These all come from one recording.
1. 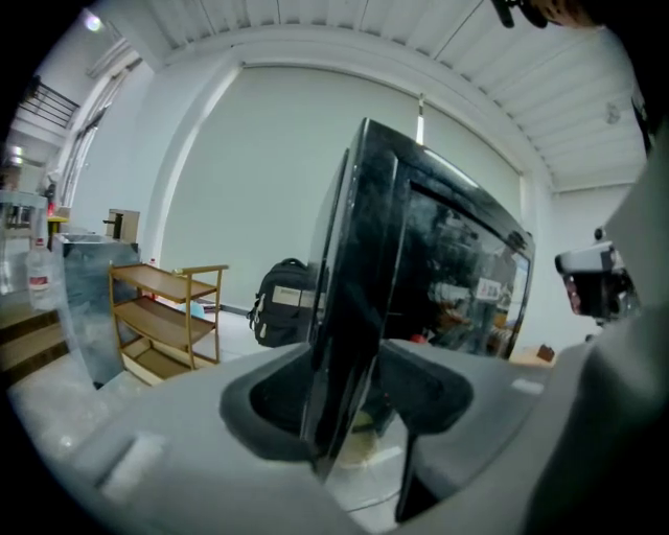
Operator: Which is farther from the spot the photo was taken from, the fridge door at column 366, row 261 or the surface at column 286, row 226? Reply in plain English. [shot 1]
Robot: My answer is the surface at column 286, row 226.
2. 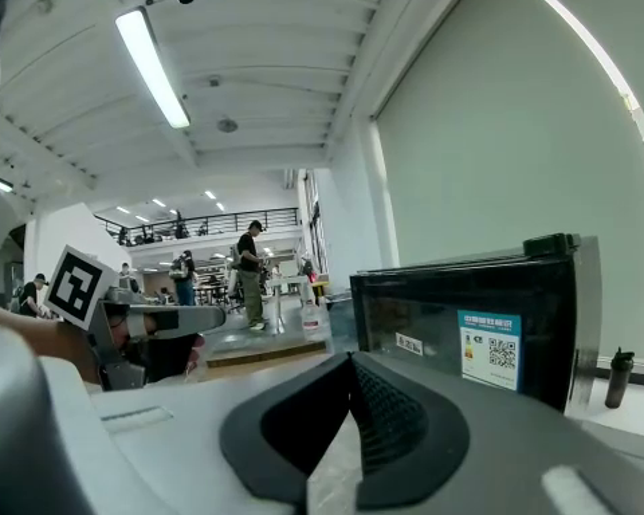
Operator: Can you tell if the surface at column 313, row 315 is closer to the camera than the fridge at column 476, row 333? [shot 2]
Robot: no
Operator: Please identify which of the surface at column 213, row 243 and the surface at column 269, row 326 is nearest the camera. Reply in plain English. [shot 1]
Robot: The surface at column 269, row 326 is the nearer one.
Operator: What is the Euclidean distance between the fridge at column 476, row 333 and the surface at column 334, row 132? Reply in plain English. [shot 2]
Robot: Approximately 304.2 cm.
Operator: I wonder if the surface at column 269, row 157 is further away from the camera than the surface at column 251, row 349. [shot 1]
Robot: yes
